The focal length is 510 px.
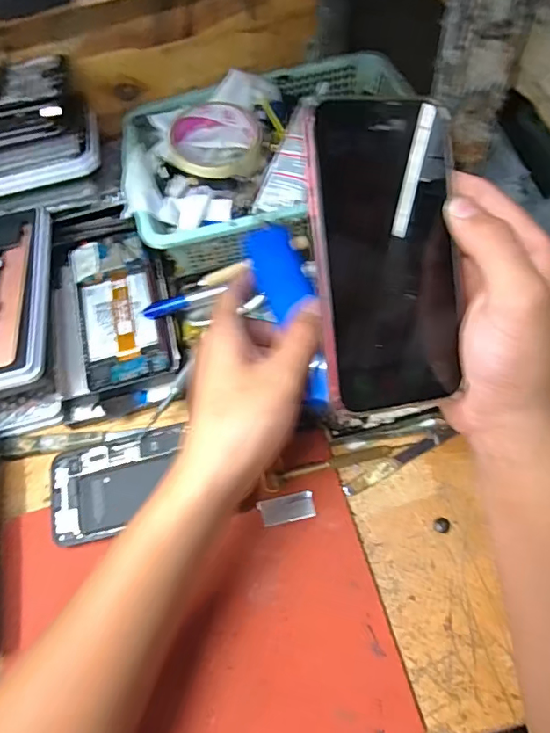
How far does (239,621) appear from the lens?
0.34 meters

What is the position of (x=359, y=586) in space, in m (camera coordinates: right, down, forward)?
(0.057, 0.148, 0.342)

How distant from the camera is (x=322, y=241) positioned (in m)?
0.24

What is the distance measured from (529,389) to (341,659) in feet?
0.69

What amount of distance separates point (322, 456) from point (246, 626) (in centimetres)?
12.8

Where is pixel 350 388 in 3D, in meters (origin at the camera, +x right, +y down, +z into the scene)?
(0.036, 0.010, 0.245)

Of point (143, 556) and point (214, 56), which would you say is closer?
point (143, 556)

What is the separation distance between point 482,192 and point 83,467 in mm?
333

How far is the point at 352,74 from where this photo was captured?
19.99 inches

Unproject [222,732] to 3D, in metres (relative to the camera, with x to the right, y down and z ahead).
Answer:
(-0.032, 0.223, 0.309)

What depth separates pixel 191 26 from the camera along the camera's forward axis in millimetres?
453

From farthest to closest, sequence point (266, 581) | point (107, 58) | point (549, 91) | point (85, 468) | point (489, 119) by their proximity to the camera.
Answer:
point (107, 58) → point (85, 468) → point (266, 581) → point (489, 119) → point (549, 91)

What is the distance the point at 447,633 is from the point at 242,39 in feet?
1.72

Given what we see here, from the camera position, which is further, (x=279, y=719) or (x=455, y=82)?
(x=279, y=719)

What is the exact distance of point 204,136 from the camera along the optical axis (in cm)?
49.0

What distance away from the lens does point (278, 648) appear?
1.076ft

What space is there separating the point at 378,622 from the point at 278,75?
1.602 feet

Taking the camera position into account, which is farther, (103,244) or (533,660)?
(103,244)

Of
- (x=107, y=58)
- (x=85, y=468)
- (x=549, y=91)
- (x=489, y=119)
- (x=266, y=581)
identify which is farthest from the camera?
(x=107, y=58)

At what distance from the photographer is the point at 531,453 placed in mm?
253

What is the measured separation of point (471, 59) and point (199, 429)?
9.51 inches

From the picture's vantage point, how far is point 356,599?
0.34m

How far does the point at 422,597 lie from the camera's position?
0.34 metres
